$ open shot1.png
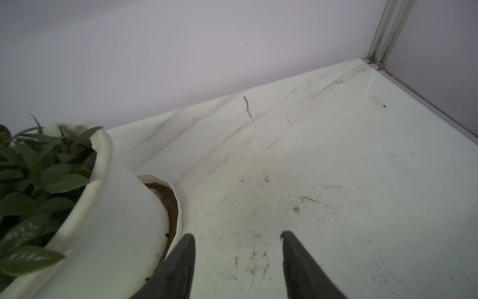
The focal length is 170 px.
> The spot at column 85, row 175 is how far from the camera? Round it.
12 centimetres.
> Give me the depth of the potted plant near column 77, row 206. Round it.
11 centimetres.
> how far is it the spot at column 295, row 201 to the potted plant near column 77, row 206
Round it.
22 centimetres.
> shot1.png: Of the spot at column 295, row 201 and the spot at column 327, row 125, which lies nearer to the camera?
The spot at column 295, row 201.
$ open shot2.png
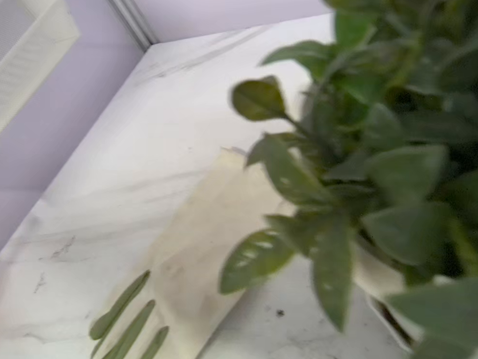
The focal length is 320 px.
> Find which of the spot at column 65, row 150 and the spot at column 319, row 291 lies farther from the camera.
The spot at column 65, row 150.
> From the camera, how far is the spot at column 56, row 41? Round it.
45 centimetres.
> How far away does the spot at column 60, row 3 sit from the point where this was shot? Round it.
43 centimetres.
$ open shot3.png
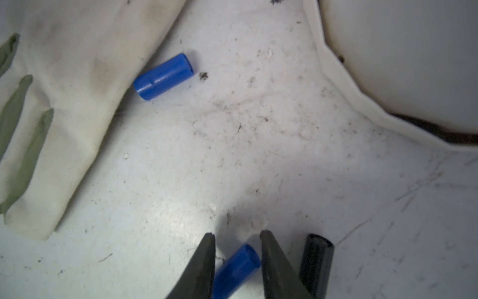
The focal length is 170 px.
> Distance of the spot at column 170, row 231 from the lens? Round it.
11 centimetres.
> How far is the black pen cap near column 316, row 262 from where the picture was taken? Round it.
8 centimetres.
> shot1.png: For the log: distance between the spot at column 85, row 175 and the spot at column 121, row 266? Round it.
9 centimetres.
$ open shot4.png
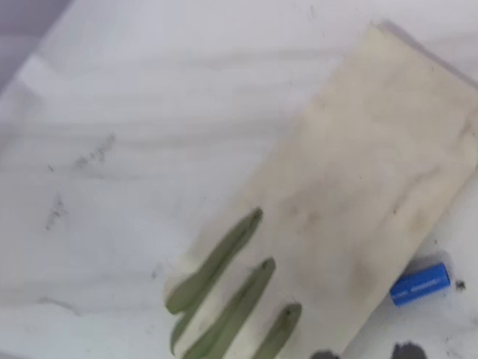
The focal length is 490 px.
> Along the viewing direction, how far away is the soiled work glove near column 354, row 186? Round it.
31 centimetres.
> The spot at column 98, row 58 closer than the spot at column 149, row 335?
No.
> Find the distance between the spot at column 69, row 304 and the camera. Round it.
43 centimetres.
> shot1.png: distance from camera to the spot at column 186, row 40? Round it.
32 centimetres.
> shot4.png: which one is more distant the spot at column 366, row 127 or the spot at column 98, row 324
The spot at column 98, row 324.
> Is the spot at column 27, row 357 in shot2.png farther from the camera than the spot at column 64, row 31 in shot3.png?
Yes.
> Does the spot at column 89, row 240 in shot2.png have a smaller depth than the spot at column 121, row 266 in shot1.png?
No.
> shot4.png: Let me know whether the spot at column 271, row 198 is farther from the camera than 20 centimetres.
Yes.
